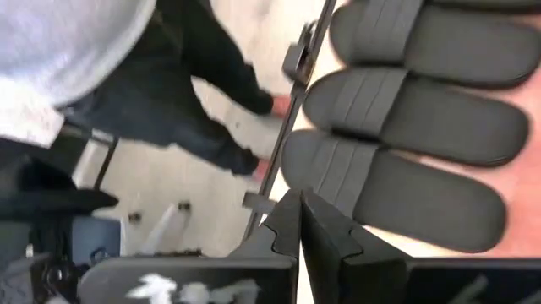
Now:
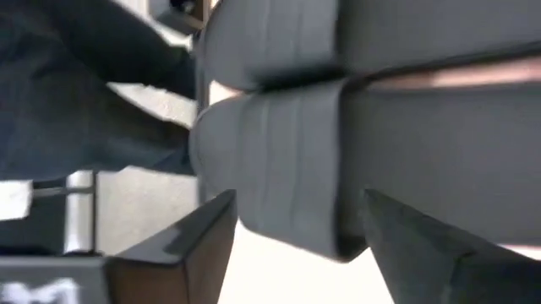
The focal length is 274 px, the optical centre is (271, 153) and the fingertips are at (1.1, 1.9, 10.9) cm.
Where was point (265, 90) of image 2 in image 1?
[334, 133]
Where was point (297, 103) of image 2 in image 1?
[354, 147]
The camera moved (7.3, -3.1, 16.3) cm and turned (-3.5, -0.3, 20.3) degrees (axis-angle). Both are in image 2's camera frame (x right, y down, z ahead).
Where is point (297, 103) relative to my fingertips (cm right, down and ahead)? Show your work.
Same point in image 1: (354, 147)
Lens distortion: small
Without the rotation = (354, 147) rotated by (3.5, 0.3, -20.3) degrees = (346, 102)
Parallax in x = 346 - 297 = 49 px
Pixels from centre = 346 - 271 = 75 px
Depth = (focal length * move right - pixels from centre * move ahead) / parallax = (274 * 7.3 - 75 * 16.3) / 49 = (2000.2 - 1222.5) / 49 = 777.7 / 49 = 15.9 cm
Right of the camera = (x - centre x) * depth / focal length = (297 - 271) * 15.9 / 274 = 1.5 cm
Down from the camera = (y - centre y) * depth / focal length = (103 - 153) * 15.9 / 274 = -2.9 cm
Offset = (right, down, depth) - fingertips = (1.5, -2.9, 15.9) - (1.1, 1.9, 10.9) = (0.4, -4.8, 5.0) cm
Between the fingers? no
